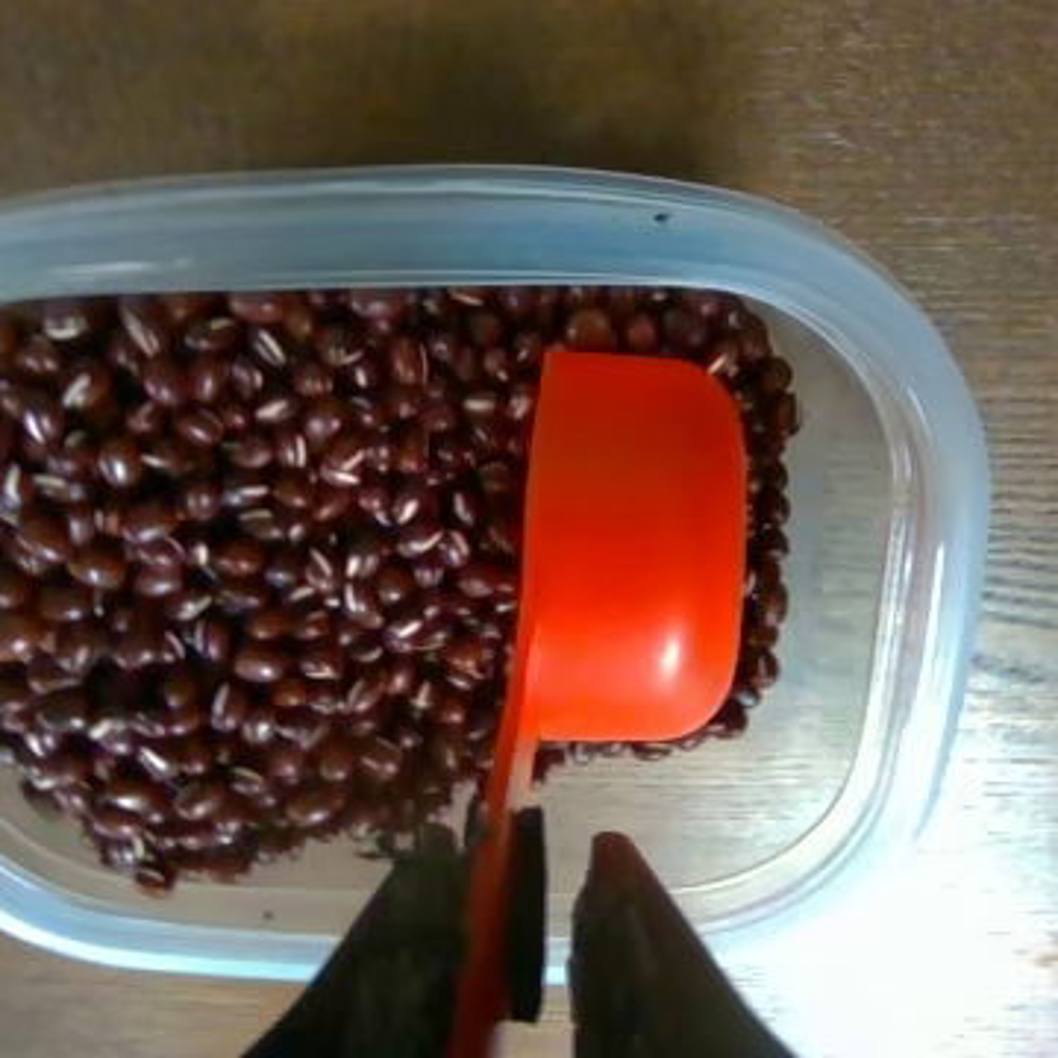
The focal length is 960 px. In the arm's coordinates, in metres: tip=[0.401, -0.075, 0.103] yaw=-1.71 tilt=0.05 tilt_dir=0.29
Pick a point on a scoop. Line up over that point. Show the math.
Scoop: at (627, 545)
Where the gripper would land: (538, 691)
Gap right in the picture ≈ 0.011 m
Gap up in the picture ≈ 0.020 m
Picture right, in the arm's axes = (cos(yaw), sin(yaw)) = (cos(-1.71), sin(-1.71)) = (-0.139, -0.990)
Picture up, in the arm's axes = (-sin(yaw), cos(yaw)) = (0.990, -0.139)
Move = gap right * picture right + gap up * picture up = 0.011 * (-0.139, -0.990) + 0.020 * (0.990, -0.139) = (0.018, -0.014) m
Target = tip + move = (0.401, -0.075) + (0.018, -0.014) = (0.419, -0.089) m
Distance to move = sqrt(0.018^2 + (-0.014)^2) = 0.023 m
Lined up already (within 0.02 m)? 0.023 >= 0.02, so no
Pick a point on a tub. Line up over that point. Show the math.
Tub: at (891, 351)
Where the gripper would land: (538, 691)
Gap right in the picture ≈ 0.040 m
Gap up in the picture ≈ 0.046 m
Picture right, in the arm's axes = (cos(yaw), sin(yaw)) = (cos(-1.71), sin(-1.71)) = (-0.139, -0.990)
Picture up, in the arm's axes = (-sin(yaw), cos(yaw)) = (0.990, -0.139)
Move = gap right * picture right + gap up * picture up = 0.040 * (-0.139, -0.990) + 0.046 * (0.990, -0.139) = (0.040, -0.046) m
Target = tip + move = (0.401, -0.075) + (0.040, -0.046) = (0.441, -0.121) m
Distance to move = sqrt(0.040^2 + (-0.046)^2) = 0.061 m
Lined up already (within 0.02 m)? 0.061 >= 0.02, so no
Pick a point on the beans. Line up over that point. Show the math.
Beans: at (216, 589)
Where the gripper would land: (538, 691)
Gap right in the picture ≈ -0.049 m
Gap up in the picture ≈ 0.005 m
Picture right, in the arm's axes = (cos(yaw), sin(yaw)) = (cos(-1.71), sin(-1.71)) = (-0.139, -0.990)
Picture up, in the arm's axes = (-sin(yaw), cos(yaw)) = (0.990, -0.139)
Move = gap right * picture right + gap up * picture up = -0.049 * (-0.139, -0.990) + 0.005 * (0.990, -0.139) = (0.012, 0.048) m
Target = tip + move = (0.401, -0.075) + (0.012, 0.048) = (0.413, -0.027) m
Distance to move = sqrt(0.012^2 + 0.048^2) = 0.049 m
Lined up already (within 0.02 m)? 0.049 >= 0.02, so no
